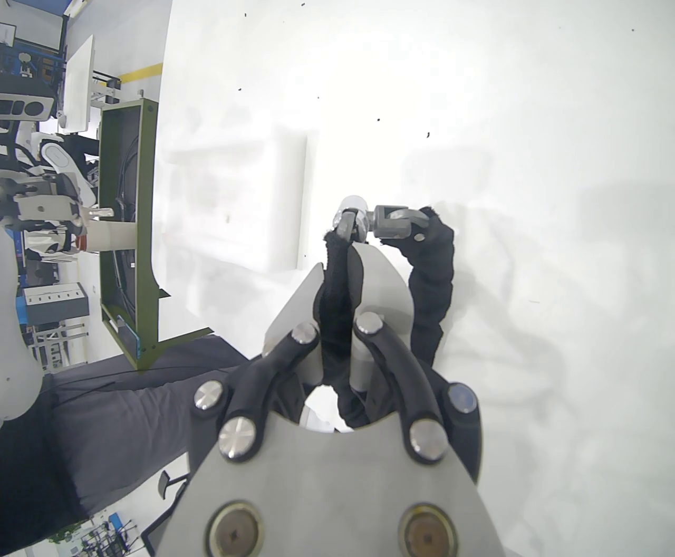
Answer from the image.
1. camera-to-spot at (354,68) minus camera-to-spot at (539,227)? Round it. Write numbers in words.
six centimetres
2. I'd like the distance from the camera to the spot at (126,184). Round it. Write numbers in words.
seventy-four centimetres
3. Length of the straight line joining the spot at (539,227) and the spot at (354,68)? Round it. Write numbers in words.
twenty-two centimetres
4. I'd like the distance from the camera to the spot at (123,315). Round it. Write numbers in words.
seventy-nine centimetres
